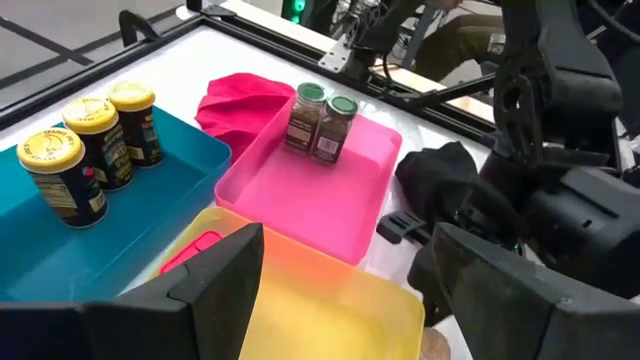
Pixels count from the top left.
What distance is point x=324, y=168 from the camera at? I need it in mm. 519 millimetres.
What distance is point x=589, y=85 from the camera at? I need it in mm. 230 millimetres.
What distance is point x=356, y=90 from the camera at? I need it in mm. 691 millimetres.
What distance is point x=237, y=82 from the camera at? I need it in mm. 556 millimetres.
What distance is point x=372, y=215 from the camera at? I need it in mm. 425 millimetres.
